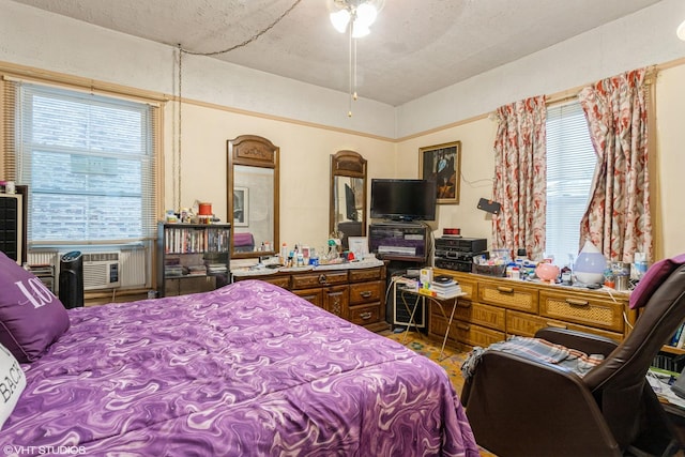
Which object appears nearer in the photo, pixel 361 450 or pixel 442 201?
pixel 361 450

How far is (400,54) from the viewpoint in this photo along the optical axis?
10.4ft

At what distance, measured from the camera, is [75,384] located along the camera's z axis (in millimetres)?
1054

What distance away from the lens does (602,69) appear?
2725 mm

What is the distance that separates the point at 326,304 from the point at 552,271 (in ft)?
6.71

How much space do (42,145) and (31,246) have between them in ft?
2.55

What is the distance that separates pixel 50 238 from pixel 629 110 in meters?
4.49

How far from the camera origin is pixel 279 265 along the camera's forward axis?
3.40 meters

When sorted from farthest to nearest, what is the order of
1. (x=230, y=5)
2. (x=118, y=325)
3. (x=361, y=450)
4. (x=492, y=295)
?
(x=492, y=295) > (x=230, y=5) > (x=118, y=325) > (x=361, y=450)

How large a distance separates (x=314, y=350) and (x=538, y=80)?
10.5ft

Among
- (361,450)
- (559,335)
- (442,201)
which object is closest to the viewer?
(361,450)

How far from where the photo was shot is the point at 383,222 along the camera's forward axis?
14.3ft

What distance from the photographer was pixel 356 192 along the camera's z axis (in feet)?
14.0

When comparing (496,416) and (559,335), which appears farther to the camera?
(559,335)

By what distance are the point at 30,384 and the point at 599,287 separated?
10.5ft

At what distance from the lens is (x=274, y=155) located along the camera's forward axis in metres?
3.65

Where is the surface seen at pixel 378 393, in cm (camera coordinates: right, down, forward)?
(12, 54, 111)

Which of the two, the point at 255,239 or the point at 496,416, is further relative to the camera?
the point at 255,239

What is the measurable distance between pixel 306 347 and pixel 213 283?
7.31 ft

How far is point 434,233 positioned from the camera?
13.6 feet

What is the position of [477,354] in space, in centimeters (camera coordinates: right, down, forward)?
(71, 66, 178)

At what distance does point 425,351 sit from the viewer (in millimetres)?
3291

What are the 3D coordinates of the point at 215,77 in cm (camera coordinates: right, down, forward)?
(-124, -147, 332)
